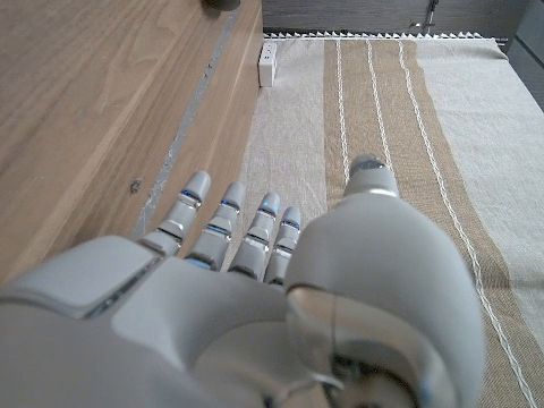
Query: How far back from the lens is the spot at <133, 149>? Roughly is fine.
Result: 24 cm
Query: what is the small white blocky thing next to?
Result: it's next to the brown wooden panel, at the far end of the cloth.
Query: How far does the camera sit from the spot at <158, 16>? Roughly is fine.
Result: 27 cm
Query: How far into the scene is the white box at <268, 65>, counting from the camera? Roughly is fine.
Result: 82 cm
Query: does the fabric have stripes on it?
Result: yes, it does
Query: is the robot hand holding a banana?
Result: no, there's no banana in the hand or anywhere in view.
